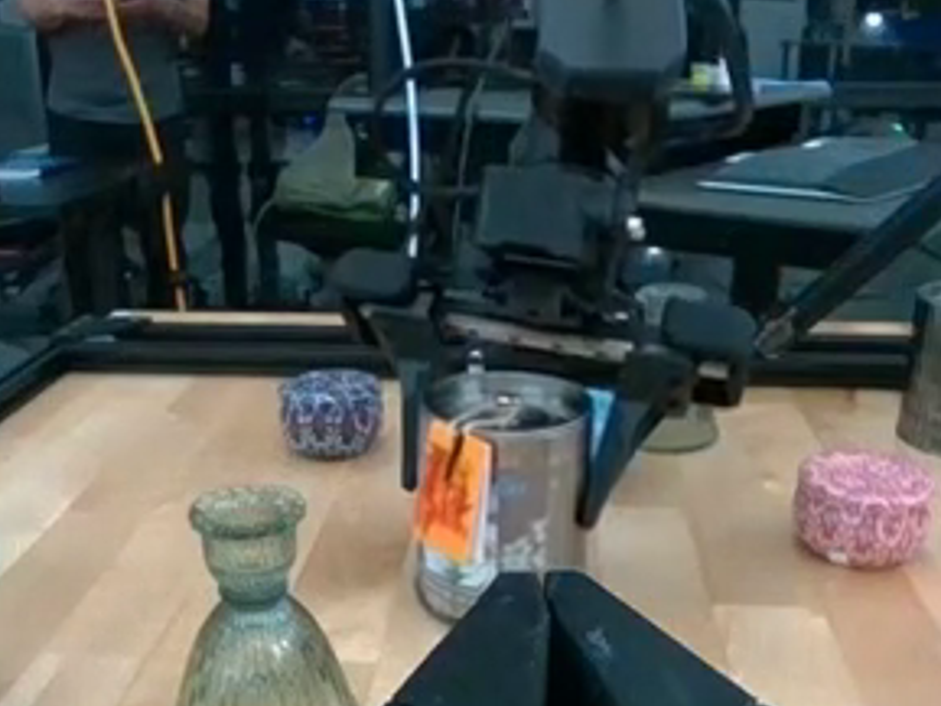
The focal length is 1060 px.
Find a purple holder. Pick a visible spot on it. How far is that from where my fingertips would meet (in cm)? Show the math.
Where the fingertips would meet: pixel (534, 619), depth ~ 11.0 cm
Purple holder: pixel (330, 395), depth ~ 63.1 cm
Forward = object depth - fingertip depth = 63.1 - 11.0 = 52.1 cm
Right of the fingertips ~ -7.3 cm
Down from the fingertips ~ -4.3 cm
Distance = sqrt(forward**2 + right**2 + down**2) = sqrt(52.1**2 + (-7.3)**2 + (-4.3)**2) = 52.8 cm
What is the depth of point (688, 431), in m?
0.657
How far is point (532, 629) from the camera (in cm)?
8.8
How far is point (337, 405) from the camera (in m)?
0.628
